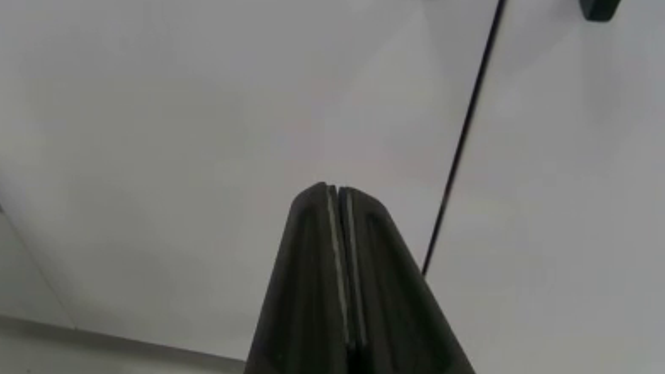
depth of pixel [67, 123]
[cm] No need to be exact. 42 cm
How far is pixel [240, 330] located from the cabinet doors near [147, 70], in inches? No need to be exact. 14 in
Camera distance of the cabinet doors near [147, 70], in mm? 381 mm
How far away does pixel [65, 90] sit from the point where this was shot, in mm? 400 mm
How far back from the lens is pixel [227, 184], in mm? 460 mm
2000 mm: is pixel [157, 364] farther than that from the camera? no
